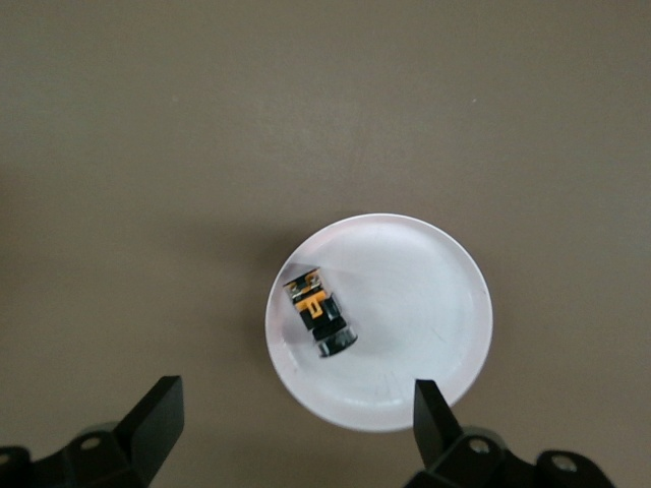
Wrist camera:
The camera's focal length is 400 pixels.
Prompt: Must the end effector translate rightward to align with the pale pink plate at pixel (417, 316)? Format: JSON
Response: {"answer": true}

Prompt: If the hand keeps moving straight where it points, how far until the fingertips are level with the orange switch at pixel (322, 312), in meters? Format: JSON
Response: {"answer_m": 0.150}

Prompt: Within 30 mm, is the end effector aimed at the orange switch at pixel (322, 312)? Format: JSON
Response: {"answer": true}

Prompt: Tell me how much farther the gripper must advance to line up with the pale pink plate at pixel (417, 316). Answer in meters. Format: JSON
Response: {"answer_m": 0.158}

